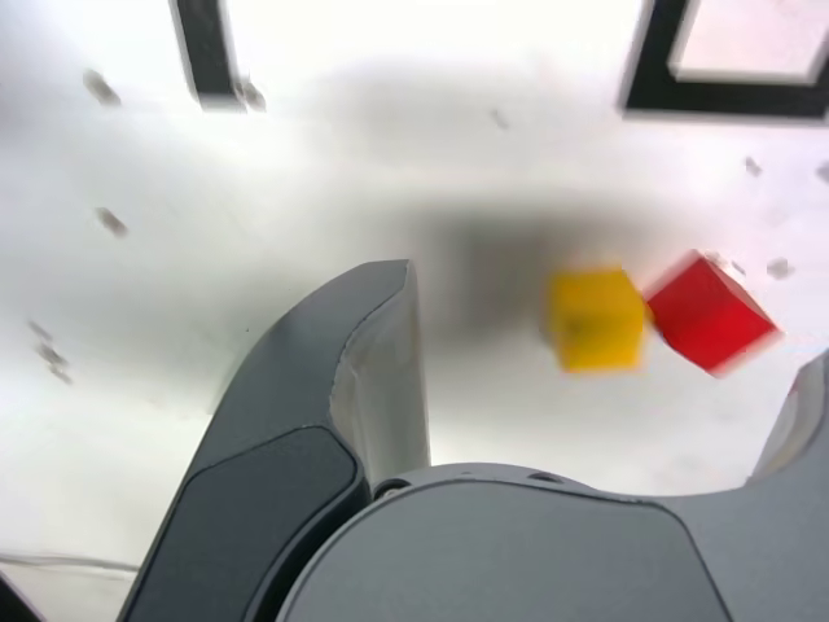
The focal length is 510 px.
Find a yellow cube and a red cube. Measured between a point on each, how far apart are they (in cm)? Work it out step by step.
Yellow cube: at (597, 307), depth: about 24.7 cm
Red cube: at (706, 316), depth: about 25.1 cm
Offset in the image plane: about 5.6 cm
Depth offset = 25.1 - 24.7 = 0.4 cm
Straight-line distance = sqrt(offset in the image plane^2 + depth offset^2) = sqrt(5.6^2 + 0.4^2) = 5.6 cm
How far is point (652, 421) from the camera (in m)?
0.355
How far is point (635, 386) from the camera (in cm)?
33.4
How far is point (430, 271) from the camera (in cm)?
27.7
